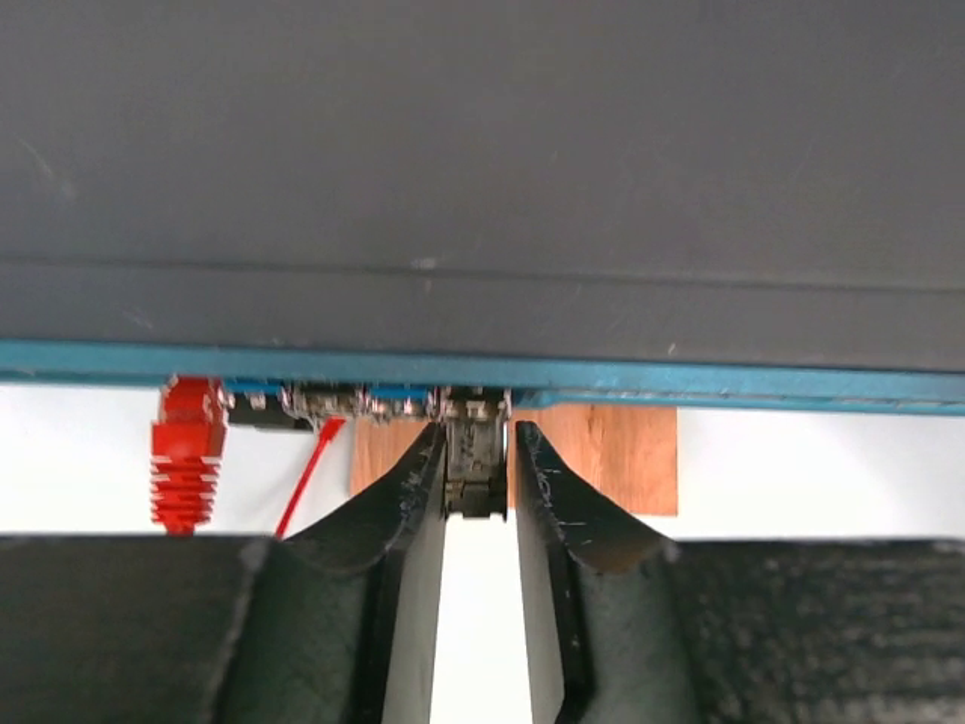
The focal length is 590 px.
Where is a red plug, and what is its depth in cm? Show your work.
Position in the image: (189, 430)
Endpoints: (153, 456), (220, 456)
Apparent size = 220 − 153 = 67 px
Physical size ≈ 1.4 cm
Depth = focal length × physical size ÷ apparent size = 590 × 1.4 ÷ 67 = 12.3 cm
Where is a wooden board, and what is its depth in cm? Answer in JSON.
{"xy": [621, 445], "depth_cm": 40.0}
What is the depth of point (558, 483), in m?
0.105
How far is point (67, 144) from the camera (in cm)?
11.6
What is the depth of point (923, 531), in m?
0.394
